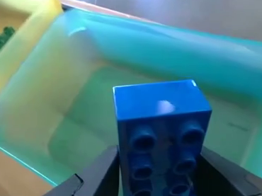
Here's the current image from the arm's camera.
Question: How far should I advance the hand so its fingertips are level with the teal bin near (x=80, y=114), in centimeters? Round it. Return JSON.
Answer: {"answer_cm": 12}

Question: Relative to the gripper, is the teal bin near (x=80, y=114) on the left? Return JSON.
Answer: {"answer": true}

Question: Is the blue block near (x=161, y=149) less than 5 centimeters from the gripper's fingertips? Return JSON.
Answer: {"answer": true}

